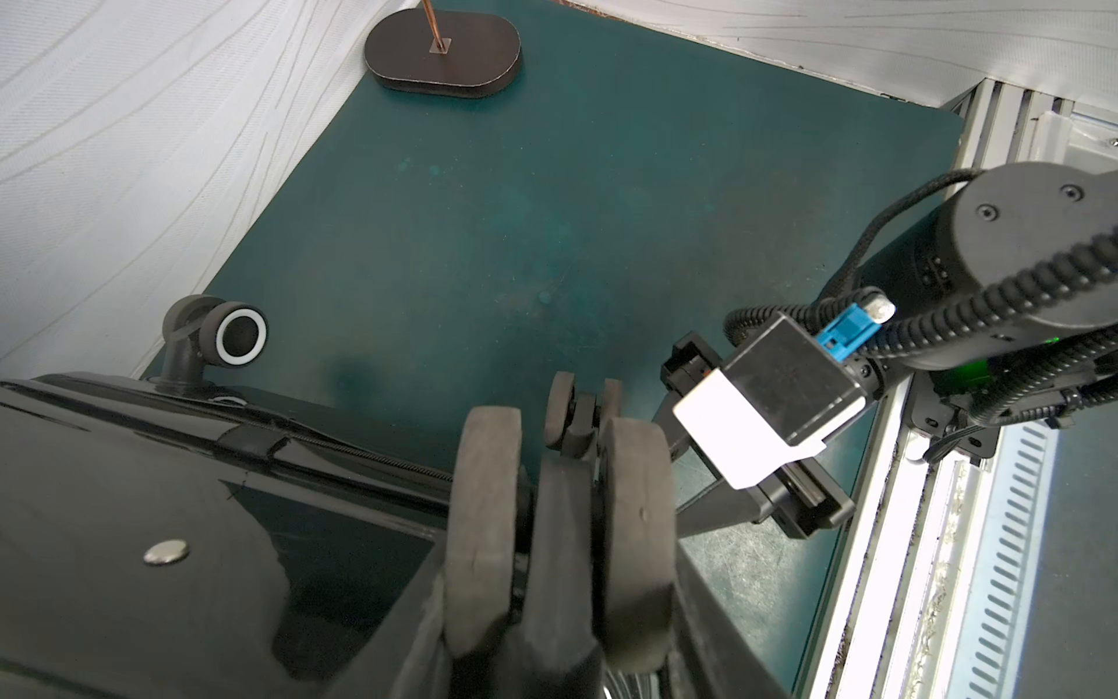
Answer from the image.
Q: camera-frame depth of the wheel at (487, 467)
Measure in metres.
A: approx. 0.08 m
